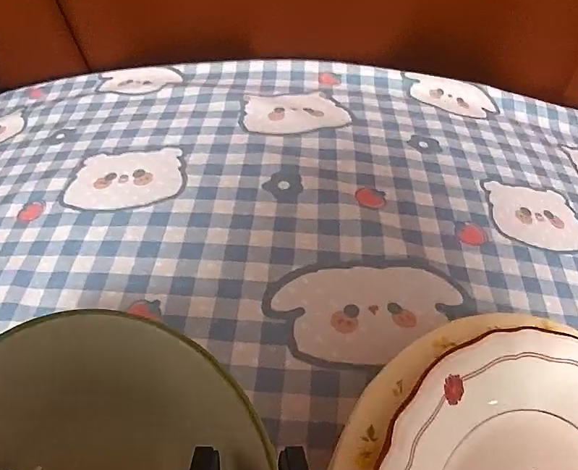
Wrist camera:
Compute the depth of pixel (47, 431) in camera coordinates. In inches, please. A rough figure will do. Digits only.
5
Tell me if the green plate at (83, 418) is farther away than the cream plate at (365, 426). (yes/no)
No
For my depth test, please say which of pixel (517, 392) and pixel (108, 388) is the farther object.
pixel (517, 392)
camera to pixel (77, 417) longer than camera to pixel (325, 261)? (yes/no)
No
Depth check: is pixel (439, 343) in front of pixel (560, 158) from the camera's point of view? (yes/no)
Yes
